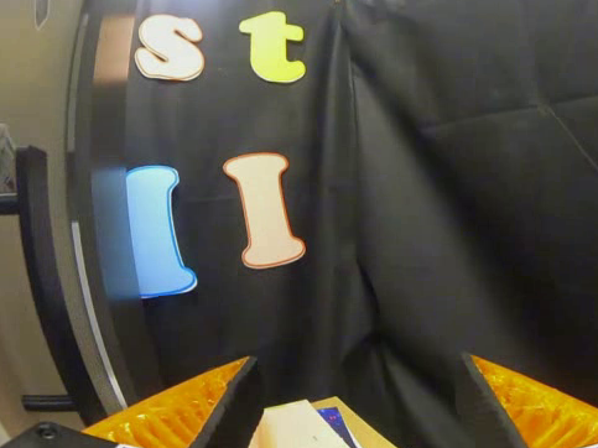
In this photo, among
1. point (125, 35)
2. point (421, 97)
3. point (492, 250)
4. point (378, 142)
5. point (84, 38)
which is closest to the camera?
point (84, 38)

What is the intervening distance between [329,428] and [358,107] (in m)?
0.904

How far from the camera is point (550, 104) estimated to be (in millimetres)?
558

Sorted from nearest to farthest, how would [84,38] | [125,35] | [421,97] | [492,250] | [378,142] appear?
[84,38] → [125,35] → [492,250] → [421,97] → [378,142]

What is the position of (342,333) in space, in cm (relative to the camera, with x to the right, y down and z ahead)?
(10.9, 33.6, 101.7)

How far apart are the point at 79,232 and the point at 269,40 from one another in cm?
95.3

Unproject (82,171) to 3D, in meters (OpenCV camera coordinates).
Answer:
(-0.196, -0.048, 0.312)

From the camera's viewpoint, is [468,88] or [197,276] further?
[197,276]

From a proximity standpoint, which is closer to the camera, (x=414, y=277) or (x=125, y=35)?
(x=125, y=35)

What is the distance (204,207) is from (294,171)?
269 mm

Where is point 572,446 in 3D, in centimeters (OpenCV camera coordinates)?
(6.7, 7.0, 6.9)

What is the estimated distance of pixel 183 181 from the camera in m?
0.882

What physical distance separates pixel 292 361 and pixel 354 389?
0.690ft

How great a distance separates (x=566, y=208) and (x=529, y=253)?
122mm

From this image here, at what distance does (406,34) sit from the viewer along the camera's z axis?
861 millimetres

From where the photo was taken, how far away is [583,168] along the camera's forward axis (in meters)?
0.522

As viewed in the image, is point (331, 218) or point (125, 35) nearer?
point (125, 35)

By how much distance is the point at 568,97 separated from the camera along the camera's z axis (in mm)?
524

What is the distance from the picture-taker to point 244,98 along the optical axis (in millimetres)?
985

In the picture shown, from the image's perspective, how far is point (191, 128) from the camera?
904mm

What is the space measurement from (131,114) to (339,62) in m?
0.649

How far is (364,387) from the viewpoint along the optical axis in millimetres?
1009

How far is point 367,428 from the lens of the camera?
0.754 meters
